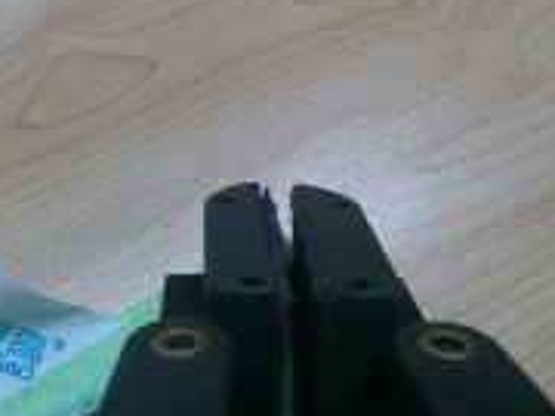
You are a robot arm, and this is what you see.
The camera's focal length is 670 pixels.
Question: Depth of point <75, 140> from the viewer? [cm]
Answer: 12.9cm

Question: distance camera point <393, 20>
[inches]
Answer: 6.3in

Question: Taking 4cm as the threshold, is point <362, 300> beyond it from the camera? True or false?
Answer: true

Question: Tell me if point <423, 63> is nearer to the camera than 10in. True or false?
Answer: true

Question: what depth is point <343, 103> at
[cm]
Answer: 14.6cm

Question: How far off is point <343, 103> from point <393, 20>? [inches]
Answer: 1.1in

